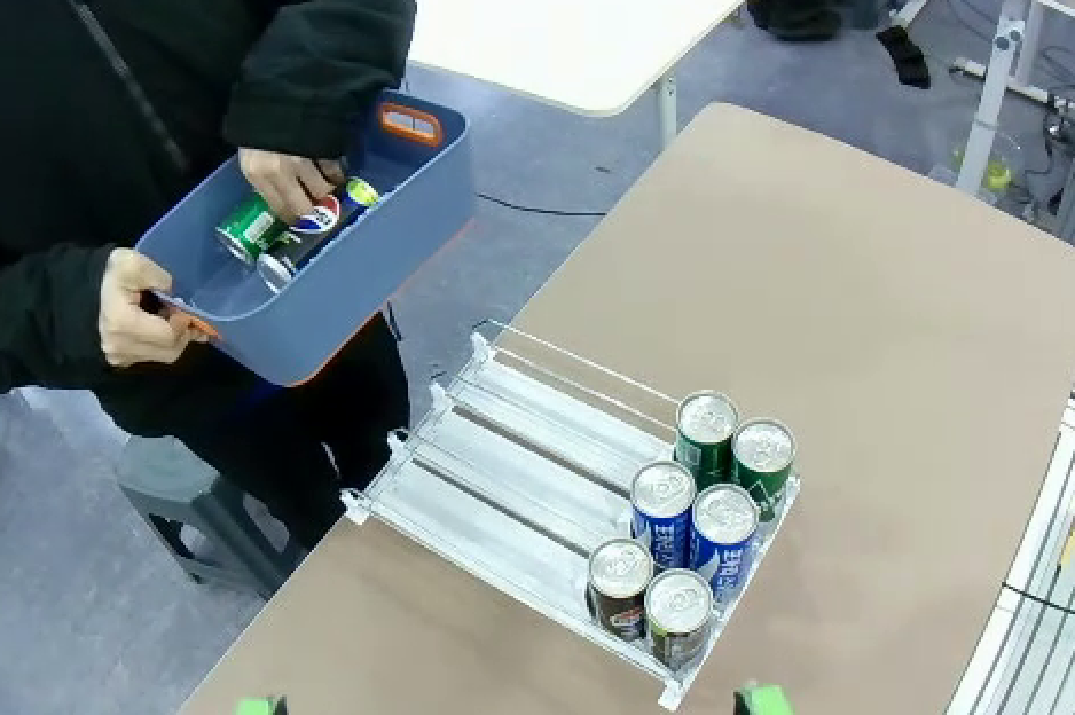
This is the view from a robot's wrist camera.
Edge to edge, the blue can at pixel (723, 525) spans 5.0 centimetres.
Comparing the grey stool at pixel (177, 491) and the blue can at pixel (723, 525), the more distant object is the grey stool.
